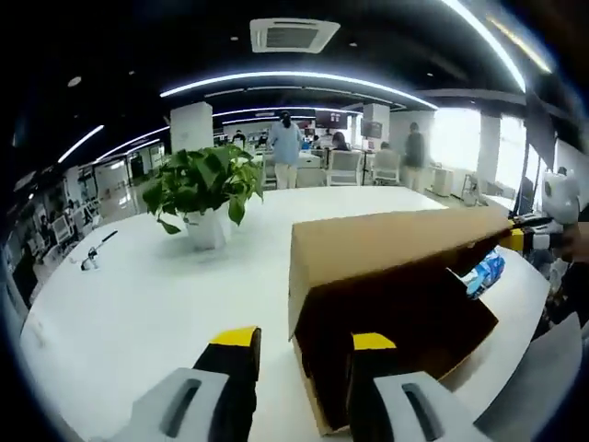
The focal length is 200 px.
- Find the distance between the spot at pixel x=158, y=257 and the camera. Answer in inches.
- 19.2 inches.
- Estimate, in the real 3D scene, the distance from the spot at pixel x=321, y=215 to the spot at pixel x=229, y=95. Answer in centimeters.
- 539.1 centimeters.
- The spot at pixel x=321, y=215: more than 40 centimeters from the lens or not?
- Yes.
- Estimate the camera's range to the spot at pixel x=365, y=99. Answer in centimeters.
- 444.5 centimeters.
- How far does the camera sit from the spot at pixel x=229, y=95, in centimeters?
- 389.9 centimeters.
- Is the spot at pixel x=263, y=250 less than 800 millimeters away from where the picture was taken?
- Yes.
